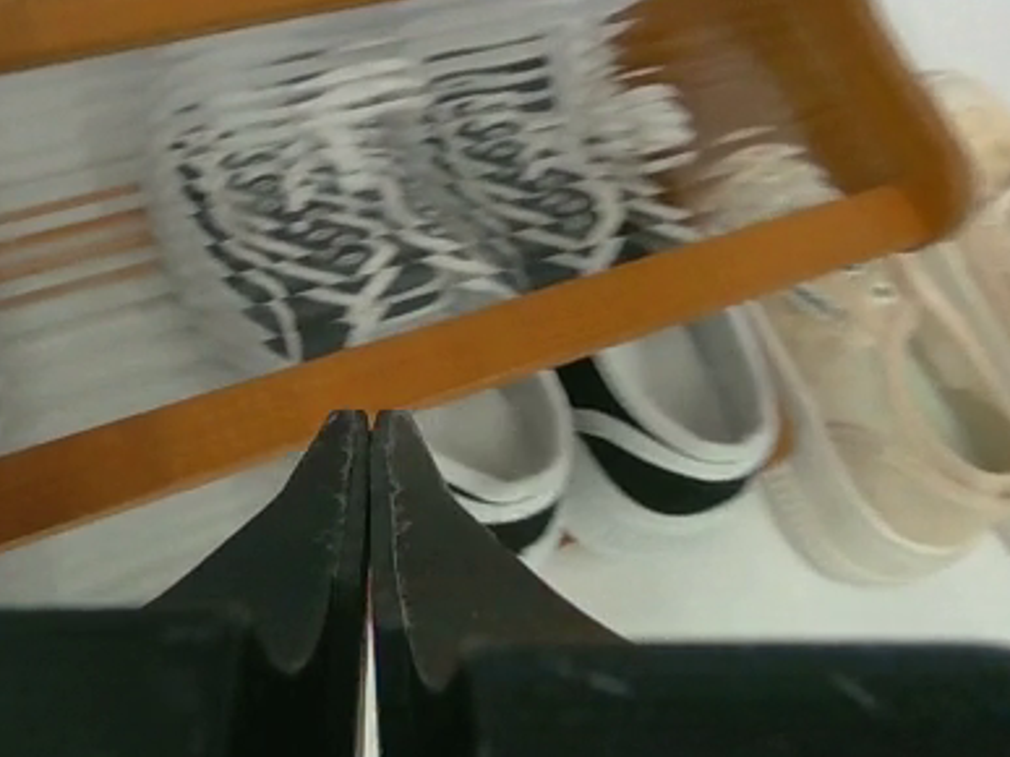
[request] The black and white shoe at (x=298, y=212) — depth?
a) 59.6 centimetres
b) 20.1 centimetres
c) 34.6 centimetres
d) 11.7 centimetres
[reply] c)
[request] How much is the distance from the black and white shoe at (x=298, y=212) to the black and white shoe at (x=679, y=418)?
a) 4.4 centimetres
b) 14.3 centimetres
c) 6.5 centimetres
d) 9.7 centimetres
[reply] b)
